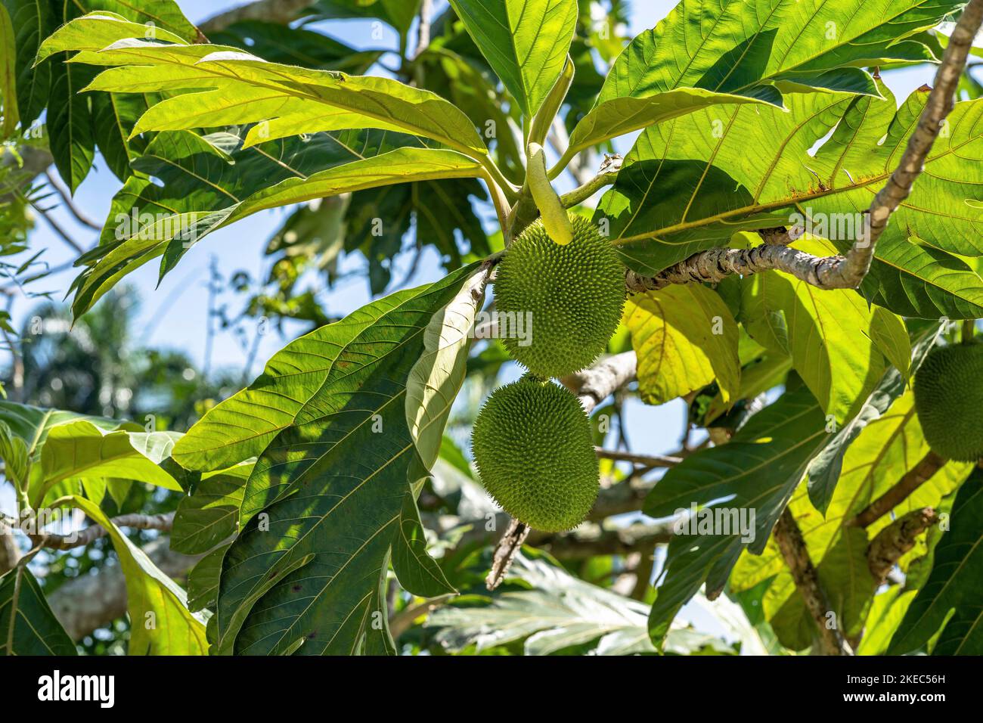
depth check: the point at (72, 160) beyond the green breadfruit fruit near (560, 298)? yes
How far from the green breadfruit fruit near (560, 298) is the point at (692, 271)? 0.5 ft
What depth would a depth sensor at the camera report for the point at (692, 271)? 4.1 ft
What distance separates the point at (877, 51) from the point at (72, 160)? 2.9 ft
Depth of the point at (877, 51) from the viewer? 3.9 ft
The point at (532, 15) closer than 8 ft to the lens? yes
